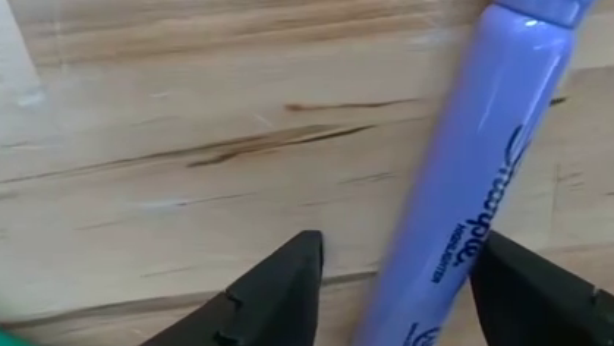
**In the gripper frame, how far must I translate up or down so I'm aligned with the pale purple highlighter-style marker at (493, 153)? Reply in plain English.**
Moving 0.028 meters up aligns it.

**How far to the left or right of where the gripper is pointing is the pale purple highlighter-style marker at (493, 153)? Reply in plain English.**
For the pale purple highlighter-style marker at (493, 153): 0.014 meters to the right.

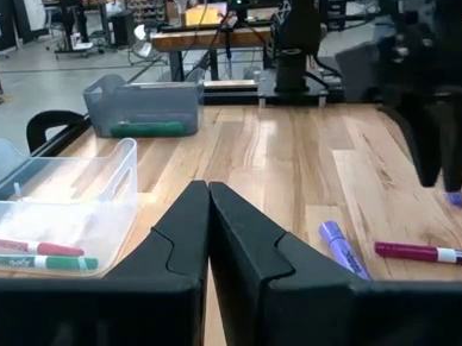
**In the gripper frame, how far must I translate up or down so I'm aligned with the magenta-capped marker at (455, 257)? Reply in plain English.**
Moving 0.150 meters down aligns it.

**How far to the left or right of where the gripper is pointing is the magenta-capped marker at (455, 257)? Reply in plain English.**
For the magenta-capped marker at (455, 257): 0.222 meters to the right.

